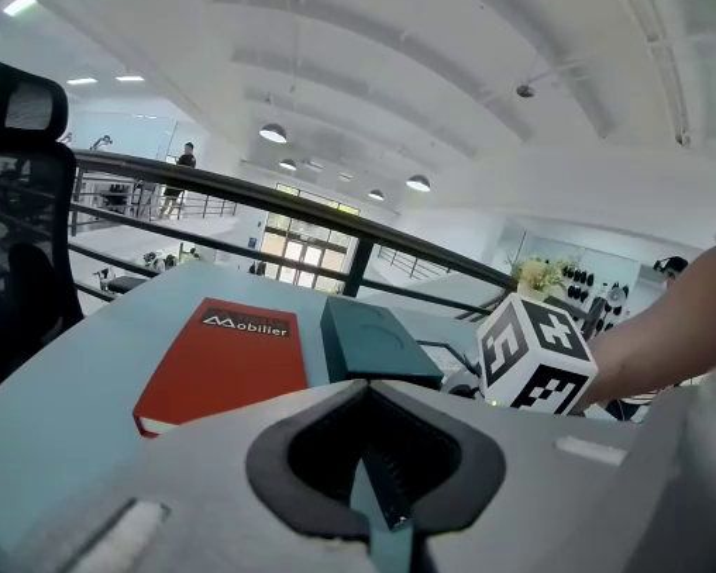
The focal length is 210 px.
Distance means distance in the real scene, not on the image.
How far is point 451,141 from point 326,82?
2.88 meters

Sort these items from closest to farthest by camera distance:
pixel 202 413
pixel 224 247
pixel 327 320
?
pixel 202 413 → pixel 327 320 → pixel 224 247

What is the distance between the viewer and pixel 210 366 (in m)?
0.21

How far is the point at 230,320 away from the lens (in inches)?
11.87

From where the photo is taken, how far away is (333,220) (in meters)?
0.73

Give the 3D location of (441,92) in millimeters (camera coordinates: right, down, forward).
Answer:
(1409, -3285, 2666)

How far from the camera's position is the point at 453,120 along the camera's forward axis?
322.6cm

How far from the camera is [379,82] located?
9.520 ft

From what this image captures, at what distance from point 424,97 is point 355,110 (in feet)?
5.03

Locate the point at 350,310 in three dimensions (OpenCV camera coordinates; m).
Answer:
(-0.016, 0.048, 0.424)

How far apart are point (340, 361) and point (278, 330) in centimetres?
12.1

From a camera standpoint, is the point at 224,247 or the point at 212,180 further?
the point at 224,247

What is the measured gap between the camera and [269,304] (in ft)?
1.55

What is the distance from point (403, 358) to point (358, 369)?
0.292 ft

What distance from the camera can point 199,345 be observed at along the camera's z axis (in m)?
0.23

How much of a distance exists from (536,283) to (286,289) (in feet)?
2.13

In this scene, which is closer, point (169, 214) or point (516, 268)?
point (516, 268)

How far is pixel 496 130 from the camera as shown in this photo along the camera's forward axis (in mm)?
2932

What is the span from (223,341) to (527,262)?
0.63m

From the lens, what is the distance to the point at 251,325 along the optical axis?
1.014 feet

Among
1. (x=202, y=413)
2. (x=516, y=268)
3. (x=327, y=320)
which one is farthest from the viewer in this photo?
(x=516, y=268)

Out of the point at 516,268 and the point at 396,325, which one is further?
the point at 516,268

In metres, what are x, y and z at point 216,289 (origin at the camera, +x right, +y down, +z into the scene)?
(-0.328, 0.009, 0.443)
